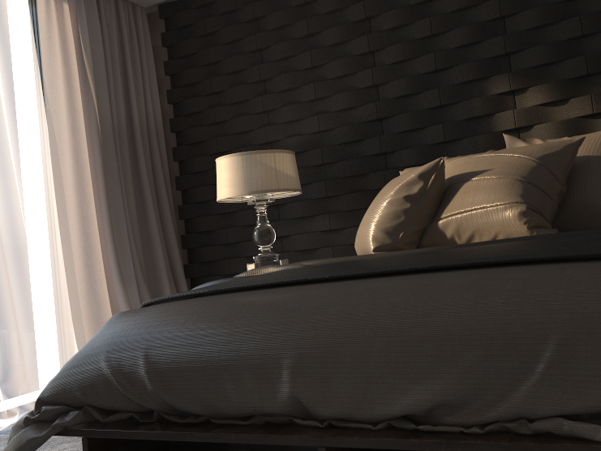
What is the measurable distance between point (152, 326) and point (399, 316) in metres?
0.82

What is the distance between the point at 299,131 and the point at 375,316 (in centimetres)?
284

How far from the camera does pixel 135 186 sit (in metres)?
4.78

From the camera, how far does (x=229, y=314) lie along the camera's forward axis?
1.98 m

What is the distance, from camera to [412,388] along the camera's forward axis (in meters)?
1.56

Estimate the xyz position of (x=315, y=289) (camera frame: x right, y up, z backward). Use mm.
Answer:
(41, -171, -1938)

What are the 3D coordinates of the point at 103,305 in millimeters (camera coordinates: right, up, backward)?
(-1121, -455, -4273)

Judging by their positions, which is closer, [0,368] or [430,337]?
[430,337]

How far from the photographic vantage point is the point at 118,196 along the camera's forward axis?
14.8 ft

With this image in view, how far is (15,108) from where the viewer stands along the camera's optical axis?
4.02m

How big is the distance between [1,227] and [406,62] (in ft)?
7.62

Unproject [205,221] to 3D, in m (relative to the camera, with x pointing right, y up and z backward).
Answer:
(-0.62, 0.03, -4.81)

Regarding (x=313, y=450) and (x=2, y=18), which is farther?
(x=2, y=18)

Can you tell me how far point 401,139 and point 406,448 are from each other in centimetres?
267

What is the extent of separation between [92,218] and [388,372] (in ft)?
10.0

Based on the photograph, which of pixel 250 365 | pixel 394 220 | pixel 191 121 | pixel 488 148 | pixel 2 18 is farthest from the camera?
pixel 191 121

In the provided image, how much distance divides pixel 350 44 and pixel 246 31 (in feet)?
2.61

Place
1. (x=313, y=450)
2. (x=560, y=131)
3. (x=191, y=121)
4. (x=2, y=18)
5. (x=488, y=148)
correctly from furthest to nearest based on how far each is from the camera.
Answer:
(x=191, y=121) → (x=2, y=18) → (x=488, y=148) → (x=560, y=131) → (x=313, y=450)

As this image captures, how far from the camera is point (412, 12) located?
154 inches

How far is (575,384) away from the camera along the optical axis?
1.36 meters

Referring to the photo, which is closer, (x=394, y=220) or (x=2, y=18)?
(x=394, y=220)

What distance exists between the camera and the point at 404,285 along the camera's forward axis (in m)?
1.75

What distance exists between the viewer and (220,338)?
1917 millimetres
